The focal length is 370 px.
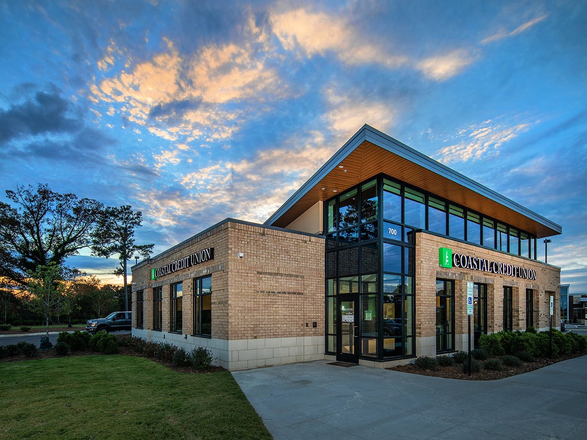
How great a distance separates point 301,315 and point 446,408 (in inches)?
254

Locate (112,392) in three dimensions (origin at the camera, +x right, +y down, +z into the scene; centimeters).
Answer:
(-412, 391, 816)

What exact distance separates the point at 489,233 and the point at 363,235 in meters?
9.51

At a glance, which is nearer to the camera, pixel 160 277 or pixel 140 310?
pixel 160 277

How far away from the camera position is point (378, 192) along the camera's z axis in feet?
41.9

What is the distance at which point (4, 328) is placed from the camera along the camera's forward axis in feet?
97.0

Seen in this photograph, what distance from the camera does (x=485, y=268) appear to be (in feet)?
55.2

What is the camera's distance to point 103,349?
15.5 m

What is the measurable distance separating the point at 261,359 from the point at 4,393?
6649mm

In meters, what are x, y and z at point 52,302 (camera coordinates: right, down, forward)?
(-12.71, 4.34, 18.84)

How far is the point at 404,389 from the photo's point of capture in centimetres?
858

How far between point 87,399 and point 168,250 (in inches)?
430

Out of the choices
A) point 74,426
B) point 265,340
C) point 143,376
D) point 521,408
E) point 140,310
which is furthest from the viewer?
point 140,310

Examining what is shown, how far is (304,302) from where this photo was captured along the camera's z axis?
43.3ft

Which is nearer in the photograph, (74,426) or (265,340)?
(74,426)

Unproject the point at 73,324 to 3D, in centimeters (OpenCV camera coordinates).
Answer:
(-2449, 1167, 3977)

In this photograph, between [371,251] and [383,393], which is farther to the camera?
[371,251]

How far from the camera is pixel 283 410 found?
6.87 meters

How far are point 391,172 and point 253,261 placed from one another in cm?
559

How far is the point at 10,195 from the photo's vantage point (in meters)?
34.2

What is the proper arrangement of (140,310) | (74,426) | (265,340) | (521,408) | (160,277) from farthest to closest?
1. (140,310)
2. (160,277)
3. (265,340)
4. (521,408)
5. (74,426)

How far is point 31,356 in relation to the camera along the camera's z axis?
14.1m

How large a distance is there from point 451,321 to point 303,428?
11017 mm
